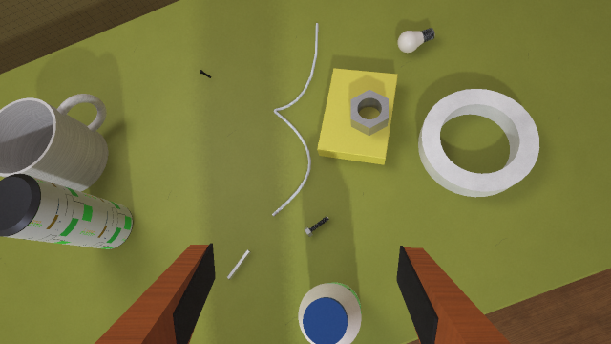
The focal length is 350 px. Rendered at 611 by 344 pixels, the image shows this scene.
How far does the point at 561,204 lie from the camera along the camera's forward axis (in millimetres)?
352

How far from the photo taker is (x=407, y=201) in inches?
14.75

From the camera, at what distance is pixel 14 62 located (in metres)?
0.81

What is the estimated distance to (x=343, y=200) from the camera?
385 mm

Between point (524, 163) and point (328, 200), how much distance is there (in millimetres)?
197

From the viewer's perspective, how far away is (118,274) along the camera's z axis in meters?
0.40

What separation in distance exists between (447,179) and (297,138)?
0.558 ft

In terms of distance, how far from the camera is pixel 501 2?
42.7 centimetres

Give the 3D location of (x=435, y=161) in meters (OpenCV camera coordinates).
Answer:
(0.132, -0.010, 0.358)

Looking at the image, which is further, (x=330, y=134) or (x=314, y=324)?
(x=330, y=134)

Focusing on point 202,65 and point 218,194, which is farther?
point 202,65

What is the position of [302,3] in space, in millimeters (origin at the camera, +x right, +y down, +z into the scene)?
(-4, -225, 470)

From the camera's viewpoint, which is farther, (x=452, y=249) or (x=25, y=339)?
(x=25, y=339)

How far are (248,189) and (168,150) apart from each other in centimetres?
11.8

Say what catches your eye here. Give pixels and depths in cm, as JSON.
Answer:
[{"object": "can", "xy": [60, 214], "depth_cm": 31.0}, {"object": "nut", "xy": [369, 102], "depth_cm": 37.9}, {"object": "bottle", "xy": [330, 314], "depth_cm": 23.8}, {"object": "box", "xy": [338, 117], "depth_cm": 39.0}, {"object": "bolt", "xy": [315, 226], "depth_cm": 37.4}]

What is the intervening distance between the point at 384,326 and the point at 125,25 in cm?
51.7

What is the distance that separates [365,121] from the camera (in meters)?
0.36

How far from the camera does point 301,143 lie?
16.21 inches
